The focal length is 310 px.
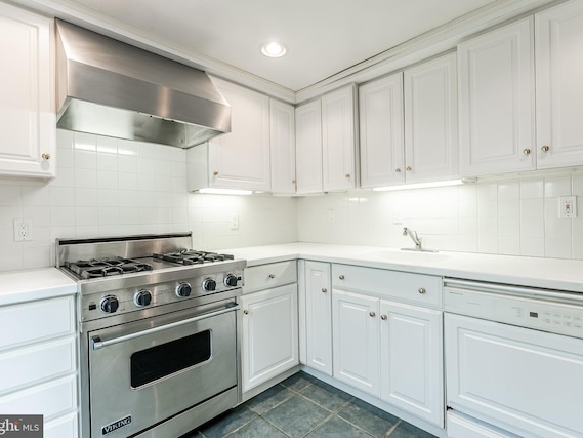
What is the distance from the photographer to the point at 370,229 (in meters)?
2.56

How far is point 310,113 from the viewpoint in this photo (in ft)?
8.52

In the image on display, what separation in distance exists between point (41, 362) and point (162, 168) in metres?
1.35

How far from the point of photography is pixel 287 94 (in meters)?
2.58

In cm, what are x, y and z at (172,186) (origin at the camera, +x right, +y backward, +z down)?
(-87, -228, -24)

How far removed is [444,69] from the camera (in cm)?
185

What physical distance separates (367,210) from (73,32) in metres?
2.20

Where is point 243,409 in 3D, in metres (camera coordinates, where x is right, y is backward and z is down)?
(-0.30, -1.93, 1.19)

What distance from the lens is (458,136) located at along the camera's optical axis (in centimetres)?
178

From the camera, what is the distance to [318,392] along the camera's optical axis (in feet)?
6.88

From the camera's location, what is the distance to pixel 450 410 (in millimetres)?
1540

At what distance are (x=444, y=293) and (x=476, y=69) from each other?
4.12 ft

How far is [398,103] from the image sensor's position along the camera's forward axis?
2075 mm

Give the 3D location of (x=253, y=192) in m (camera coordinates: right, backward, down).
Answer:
(-0.30, -2.50, -0.22)

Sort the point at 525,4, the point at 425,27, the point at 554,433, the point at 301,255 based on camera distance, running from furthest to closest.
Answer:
the point at 301,255, the point at 425,27, the point at 525,4, the point at 554,433

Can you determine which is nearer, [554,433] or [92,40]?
[554,433]

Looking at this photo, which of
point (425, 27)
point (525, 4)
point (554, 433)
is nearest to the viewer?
point (554, 433)

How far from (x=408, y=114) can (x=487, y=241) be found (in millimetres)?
979

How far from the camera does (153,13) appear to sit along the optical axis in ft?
5.33

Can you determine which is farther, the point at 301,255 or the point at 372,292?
the point at 301,255

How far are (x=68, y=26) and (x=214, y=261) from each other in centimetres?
143

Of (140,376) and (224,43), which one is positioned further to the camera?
(224,43)

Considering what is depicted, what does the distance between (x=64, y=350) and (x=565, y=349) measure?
6.74 feet
